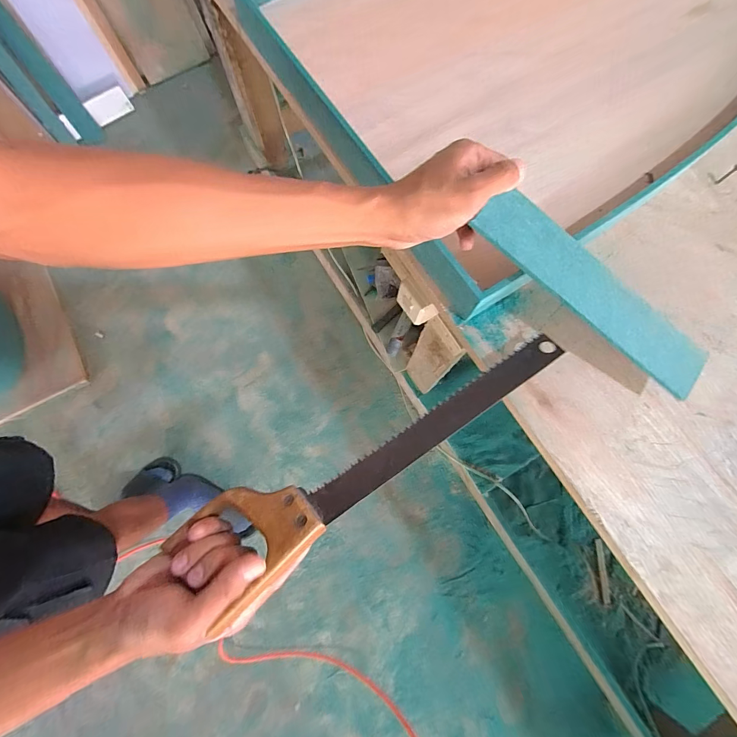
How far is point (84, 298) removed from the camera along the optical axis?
1217 millimetres

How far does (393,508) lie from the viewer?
1069 millimetres

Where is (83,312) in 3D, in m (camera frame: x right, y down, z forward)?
(-0.955, -0.186, 1.208)

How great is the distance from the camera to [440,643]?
0.998m

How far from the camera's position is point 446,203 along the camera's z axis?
0.276 metres

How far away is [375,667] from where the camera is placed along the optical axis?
980mm

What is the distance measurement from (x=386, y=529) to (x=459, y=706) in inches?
19.21

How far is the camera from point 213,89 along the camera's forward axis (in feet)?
4.695

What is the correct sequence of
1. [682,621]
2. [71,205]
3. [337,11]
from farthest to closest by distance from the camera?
[337,11] > [682,621] > [71,205]

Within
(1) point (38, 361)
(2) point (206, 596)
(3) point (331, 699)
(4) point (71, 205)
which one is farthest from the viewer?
(1) point (38, 361)

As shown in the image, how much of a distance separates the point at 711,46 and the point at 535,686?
1.356 meters

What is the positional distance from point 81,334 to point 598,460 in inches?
57.45

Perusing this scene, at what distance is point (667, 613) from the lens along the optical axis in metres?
0.309

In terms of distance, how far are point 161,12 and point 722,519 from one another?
2064 millimetres

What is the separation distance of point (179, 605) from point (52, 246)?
26.3 cm

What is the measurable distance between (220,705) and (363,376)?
3.168 feet

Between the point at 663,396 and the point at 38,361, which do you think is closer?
the point at 663,396

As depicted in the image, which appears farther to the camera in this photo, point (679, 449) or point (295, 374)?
point (295, 374)

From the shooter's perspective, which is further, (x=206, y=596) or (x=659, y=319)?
(x=659, y=319)

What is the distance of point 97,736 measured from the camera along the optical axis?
908 mm

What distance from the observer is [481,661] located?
993 millimetres

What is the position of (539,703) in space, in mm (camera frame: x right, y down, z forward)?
(455, 892, 959)

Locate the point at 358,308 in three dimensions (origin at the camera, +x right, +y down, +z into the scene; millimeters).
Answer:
(-30, -174, 1047)
